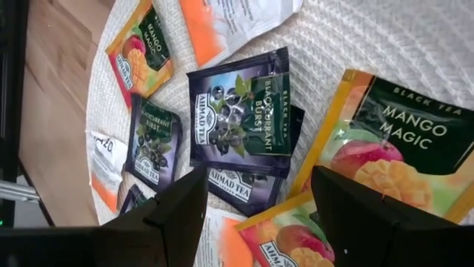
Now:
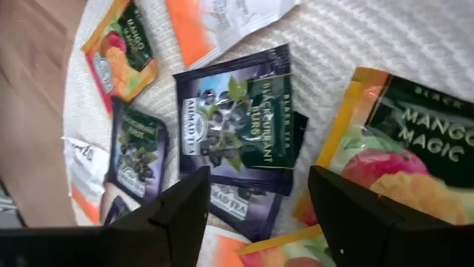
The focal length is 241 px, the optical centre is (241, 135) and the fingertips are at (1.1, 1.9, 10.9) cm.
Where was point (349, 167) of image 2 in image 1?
[338, 155]
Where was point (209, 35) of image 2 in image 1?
[219, 38]
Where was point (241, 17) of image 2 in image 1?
[247, 23]
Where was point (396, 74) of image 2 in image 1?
[379, 75]
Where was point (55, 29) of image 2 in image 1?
[82, 33]
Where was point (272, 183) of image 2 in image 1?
[272, 168]
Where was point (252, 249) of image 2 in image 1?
[250, 223]
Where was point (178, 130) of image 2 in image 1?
[191, 122]
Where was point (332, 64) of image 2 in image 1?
[325, 63]
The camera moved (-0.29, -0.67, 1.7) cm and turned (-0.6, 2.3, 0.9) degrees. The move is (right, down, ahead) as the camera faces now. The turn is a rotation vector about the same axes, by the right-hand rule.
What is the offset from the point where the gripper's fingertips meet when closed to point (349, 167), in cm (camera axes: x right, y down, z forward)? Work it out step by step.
Same point in image 1: (338, 155)
Lens distortion: small
With the camera's turn undone = (338, 155) rotated by (0.6, -2.3, -0.9) degrees = (327, 151)
Disparity in x = 327 - 349 = -22 px
Pixels from centre = 327 - 241 = 86 px
Depth = (focal length * move right - pixels from centre * move ahead) / disparity = (241 * (-0.29) - 86 * 1.7) / (-22) = (-69.89 - 146.2) / (-22) = -216.09 / (-22) = 9.8 cm
Right of the camera = (x - centre x) * depth / focal length = (349 - 241) * 9.8 / 241 = 4.4 cm
Down from the camera = (y - centre y) * depth / focal length = (167 - 135) * 9.8 / 241 = 1.3 cm
Offset = (right, down, depth) - fingertips = (4.4, 1.3, 9.8) - (1.1, 1.9, 10.9) = (3.3, -0.6, -1.1) cm
Between the fingers? maybe
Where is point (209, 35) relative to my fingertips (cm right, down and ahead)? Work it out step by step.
Same point in image 1: (219, 38)
Lens distortion: small
With the camera's turn undone = (219, 38) rotated by (0.6, -2.3, -0.9) degrees = (208, 35)
Disparity in x = 208 - 209 = -1 px, too small to triangulate
Depth by eye ~ 13.3 cm
Right of the camera = (x - centre x) * depth / focal length = (209 - 241) * 13.3 / 241 = -1.8 cm
Down from the camera = (y - centre y) * depth / focal length = (35 - 135) * 13.3 / 241 = -5.5 cm
Offset = (right, down, depth) - fingertips = (-1.8, -5.5, 13.3) - (1.1, 1.9, 10.9) = (-2.9, -7.4, 2.4) cm
Between the fingers? no
